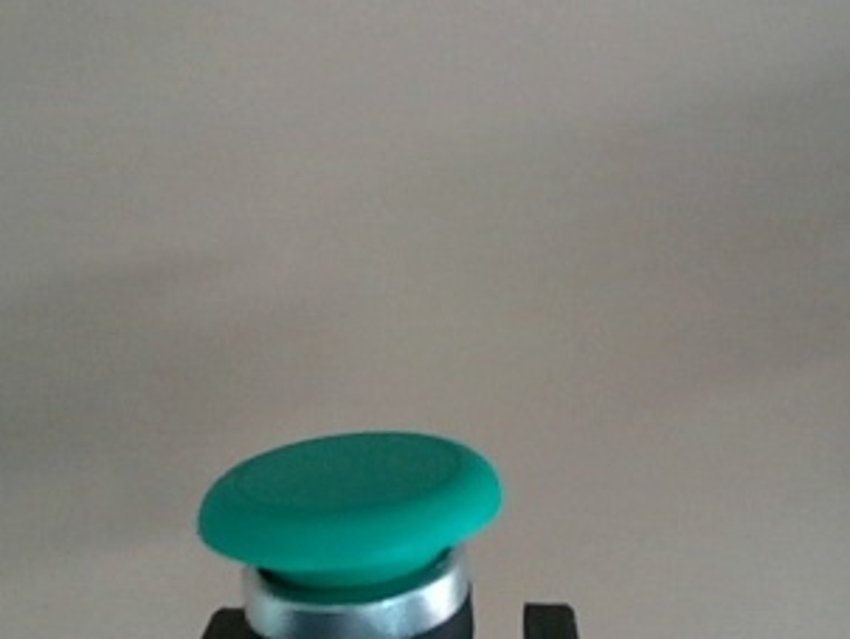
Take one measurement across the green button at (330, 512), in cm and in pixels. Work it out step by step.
True size ≈ 3.7 cm
Endpoints: (198, 526), (503, 495)
Size in pixels = √((503 - 198)² + (526 - 495)²) = 307 px
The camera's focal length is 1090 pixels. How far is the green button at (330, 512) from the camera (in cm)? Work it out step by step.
Depth = focal length × true size / size in pixels = 1090 × 3.7 / 307 = 13.1 cm
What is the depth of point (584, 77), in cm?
28.4
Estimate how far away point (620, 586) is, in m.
0.347
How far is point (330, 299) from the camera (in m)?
0.293
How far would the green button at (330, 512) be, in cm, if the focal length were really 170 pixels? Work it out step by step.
Depth = focal length × true size / size in pixels = 170 × 3.7 / 307 = 2.0 cm
